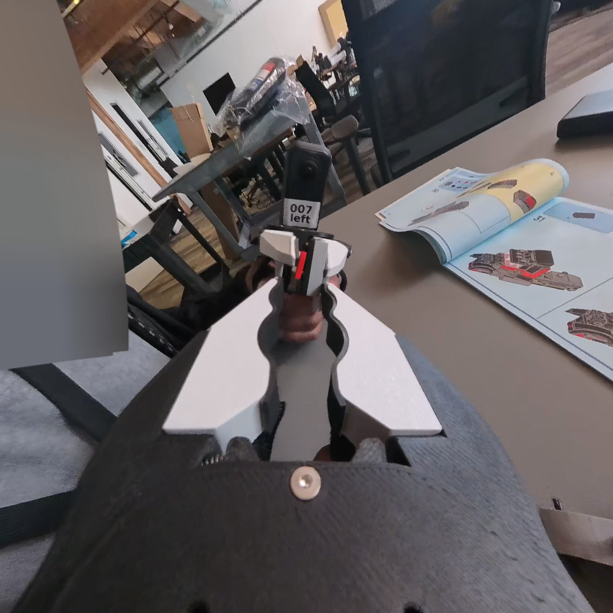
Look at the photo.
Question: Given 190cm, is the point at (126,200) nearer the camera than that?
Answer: No.

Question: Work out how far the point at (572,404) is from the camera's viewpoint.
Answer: 15.6cm.

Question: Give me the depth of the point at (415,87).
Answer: 72.1cm.

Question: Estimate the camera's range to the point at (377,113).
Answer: 76.8cm.

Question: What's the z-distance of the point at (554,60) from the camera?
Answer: 225.5cm.

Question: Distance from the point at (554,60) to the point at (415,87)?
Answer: 286.5cm.

